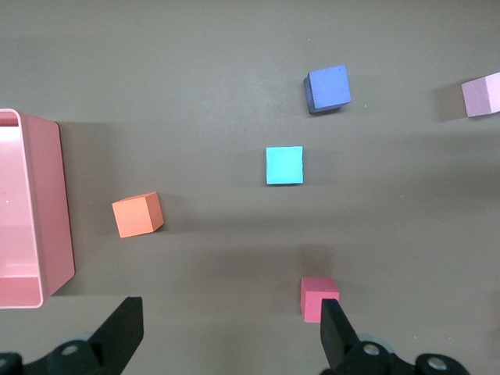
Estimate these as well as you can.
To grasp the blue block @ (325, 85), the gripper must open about 7 centimeters.
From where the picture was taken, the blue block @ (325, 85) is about 48 centimeters away.
